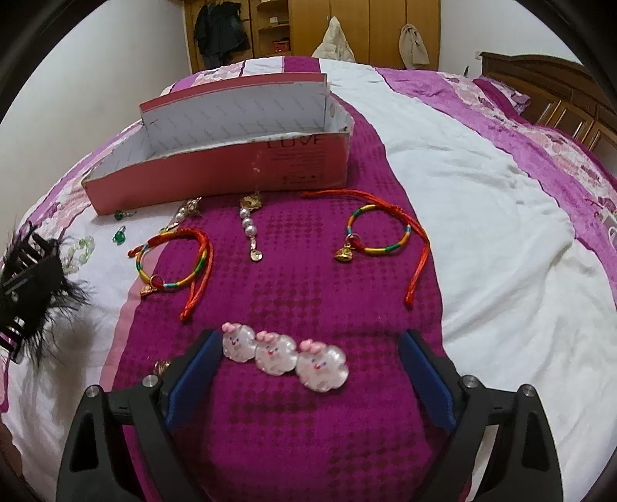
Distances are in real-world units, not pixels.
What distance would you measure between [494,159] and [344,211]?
297mm

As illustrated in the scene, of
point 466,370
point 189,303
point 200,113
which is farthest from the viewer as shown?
point 200,113

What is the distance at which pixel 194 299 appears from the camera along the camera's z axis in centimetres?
11.4

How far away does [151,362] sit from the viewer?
0.303 ft

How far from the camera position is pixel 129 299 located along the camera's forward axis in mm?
114

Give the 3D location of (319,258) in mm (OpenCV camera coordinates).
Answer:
(6, -5, 132)

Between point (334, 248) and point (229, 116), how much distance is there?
26.2cm

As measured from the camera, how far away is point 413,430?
7.2cm

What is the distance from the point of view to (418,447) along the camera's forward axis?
0.219 ft

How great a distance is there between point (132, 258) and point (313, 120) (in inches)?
10.71

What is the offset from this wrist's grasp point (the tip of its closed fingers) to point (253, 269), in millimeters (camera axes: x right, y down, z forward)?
(-32, -35, 0)

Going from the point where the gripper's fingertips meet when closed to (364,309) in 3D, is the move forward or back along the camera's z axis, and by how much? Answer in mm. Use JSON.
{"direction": "back", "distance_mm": 19}

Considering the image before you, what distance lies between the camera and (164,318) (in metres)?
0.108

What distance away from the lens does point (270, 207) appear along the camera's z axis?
170 mm

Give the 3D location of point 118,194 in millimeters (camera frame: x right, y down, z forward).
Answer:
(-184, -71, 166)

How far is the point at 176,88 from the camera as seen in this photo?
0.812m

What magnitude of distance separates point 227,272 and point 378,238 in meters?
0.091

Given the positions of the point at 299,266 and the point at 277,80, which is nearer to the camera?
the point at 299,266

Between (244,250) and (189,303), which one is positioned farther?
(244,250)

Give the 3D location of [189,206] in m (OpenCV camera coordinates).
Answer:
(-0.092, -0.047, 0.163)

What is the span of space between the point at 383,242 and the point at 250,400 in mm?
112

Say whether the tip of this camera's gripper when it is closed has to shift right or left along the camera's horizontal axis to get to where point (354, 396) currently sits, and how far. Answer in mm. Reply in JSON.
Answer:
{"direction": "right", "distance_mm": 17}

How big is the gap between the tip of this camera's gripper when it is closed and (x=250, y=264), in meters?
0.051

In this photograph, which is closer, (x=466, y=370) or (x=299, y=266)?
(x=466, y=370)

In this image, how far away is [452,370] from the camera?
7.1 cm

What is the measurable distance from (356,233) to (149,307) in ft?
0.432

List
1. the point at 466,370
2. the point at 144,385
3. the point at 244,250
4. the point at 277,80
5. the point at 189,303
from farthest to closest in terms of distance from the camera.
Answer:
1. the point at 277,80
2. the point at 244,250
3. the point at 189,303
4. the point at 466,370
5. the point at 144,385
